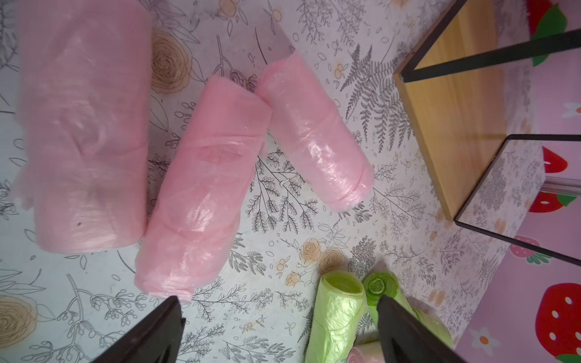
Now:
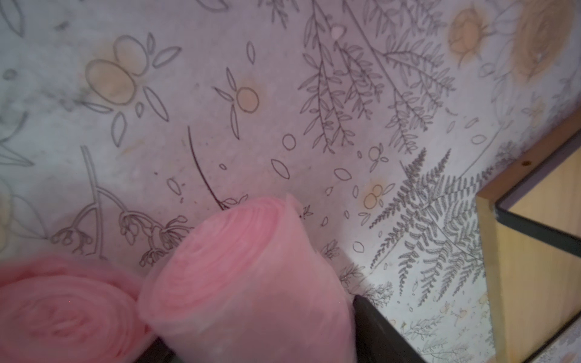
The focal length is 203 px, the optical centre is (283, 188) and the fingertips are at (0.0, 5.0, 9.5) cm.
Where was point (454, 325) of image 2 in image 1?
[406, 173]
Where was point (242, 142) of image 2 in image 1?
[276, 36]
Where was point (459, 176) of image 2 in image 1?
[380, 62]
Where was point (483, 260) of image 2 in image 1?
[409, 122]
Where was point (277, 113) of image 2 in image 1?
[289, 22]
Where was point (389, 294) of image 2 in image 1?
[360, 140]
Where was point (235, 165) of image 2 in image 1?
[274, 48]
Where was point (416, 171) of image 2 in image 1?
[357, 57]
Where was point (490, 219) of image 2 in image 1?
[402, 85]
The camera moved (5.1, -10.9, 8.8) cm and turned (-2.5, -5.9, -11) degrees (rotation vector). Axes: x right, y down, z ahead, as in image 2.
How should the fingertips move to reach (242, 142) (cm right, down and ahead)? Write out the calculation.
In image 1: (276, 36)
Lens distortion: small, but non-square pixels can throw off triangulation
Depth ≈ 7.8 cm
Right of the camera = (x - centre x) * depth / focal length = (242 - 283) * 7.8 / 203 = -1.6 cm
Down from the camera = (y - centre y) * depth / focal length = (142 - 188) * 7.8 / 203 = -1.8 cm
Offset = (right, down, depth) - fingertips = (-1.6, -1.8, 7.8) - (0.0, 5.0, 9.5) = (-1.6, -6.8, -1.7) cm
Between the fingers? no
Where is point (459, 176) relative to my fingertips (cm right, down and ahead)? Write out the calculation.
In image 1: (380, 62)
Lens distortion: small, but non-square pixels can throw off triangulation
Depth ≈ 11.8 cm
Right of the camera = (x - centre x) * depth / focal length = (459 - 283) * 11.8 / 203 = 10.2 cm
Down from the camera = (y - centre y) * depth / focal length = (176 - 188) * 11.8 / 203 = -0.7 cm
Offset = (right, down, depth) - fingertips = (10.2, -0.7, 11.8) - (0.0, 5.0, 9.5) = (10.2, -5.7, 2.3) cm
Between the fingers? no
